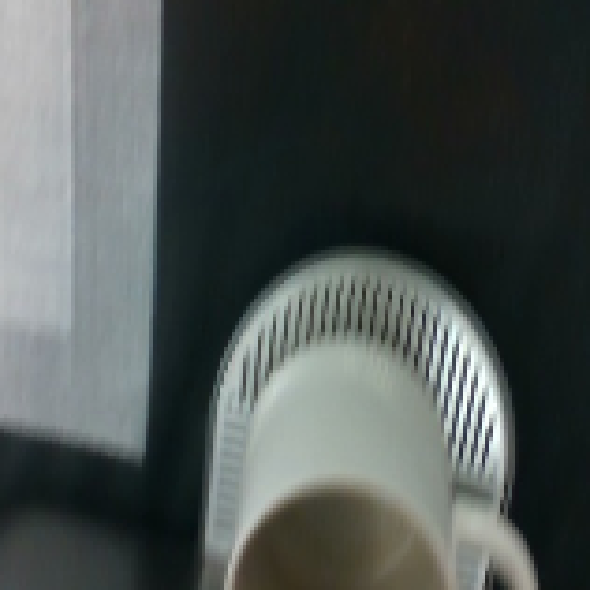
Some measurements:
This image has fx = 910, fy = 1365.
How far does the spot at pixel (158, 252) sit from the spot at pixel (502, 494) (m)?
Approximately 0.187 m.

Tell me the distance from the viewpoint to the spot at pixel (266, 494). Answer in m.
Approximately 0.362 m.

Between the spot at pixel (505, 431) and the spot at pixel (266, 494), what's the distance (m)?
Approximately 0.136 m.

